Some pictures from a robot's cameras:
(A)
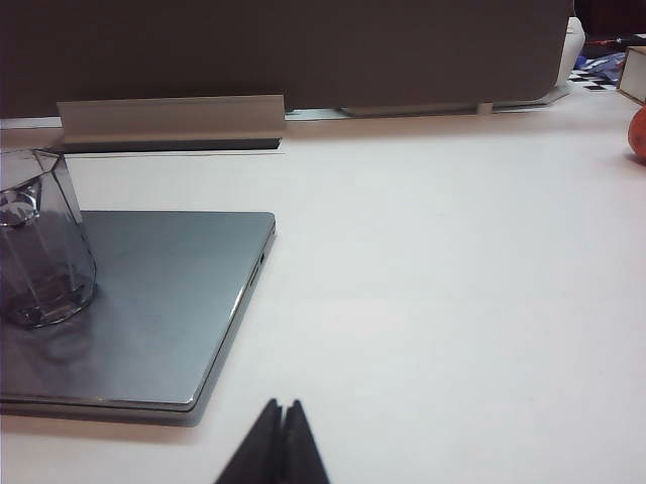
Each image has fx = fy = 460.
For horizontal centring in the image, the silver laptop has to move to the right.
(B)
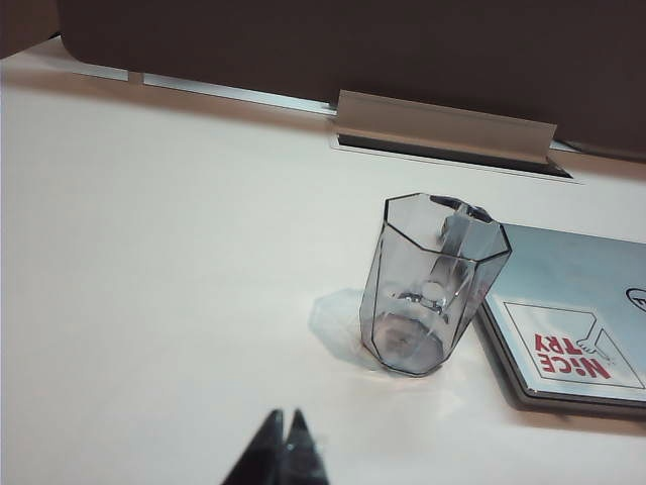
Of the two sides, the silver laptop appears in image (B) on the right.
